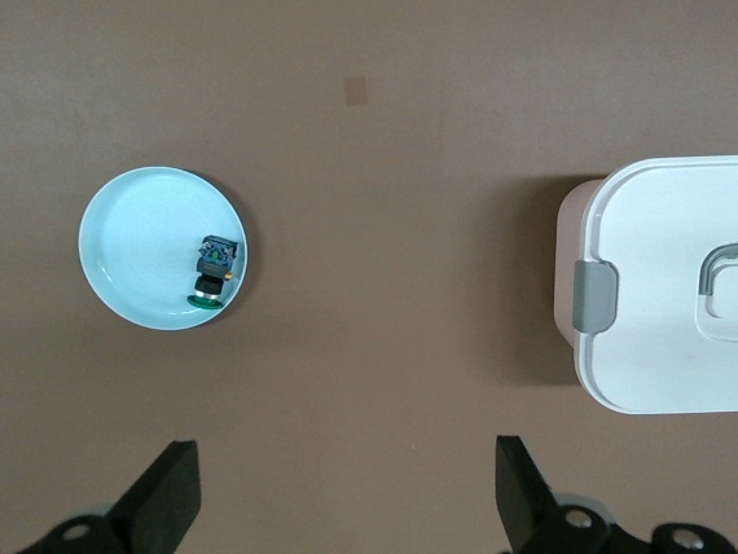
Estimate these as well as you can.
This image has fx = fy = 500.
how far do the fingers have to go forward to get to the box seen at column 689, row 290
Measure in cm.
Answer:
Around 28.7 centimeters forward.
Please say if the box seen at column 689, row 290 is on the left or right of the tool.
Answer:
I'd say right.
